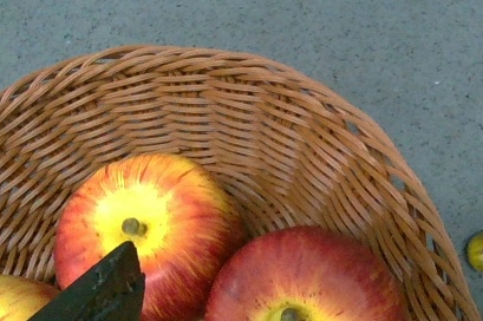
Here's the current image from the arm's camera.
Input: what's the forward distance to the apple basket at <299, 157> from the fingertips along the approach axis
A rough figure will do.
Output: approximately 12 cm
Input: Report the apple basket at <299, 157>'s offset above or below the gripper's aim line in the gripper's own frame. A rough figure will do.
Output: 5 cm down
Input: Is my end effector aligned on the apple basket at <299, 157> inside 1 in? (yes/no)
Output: no
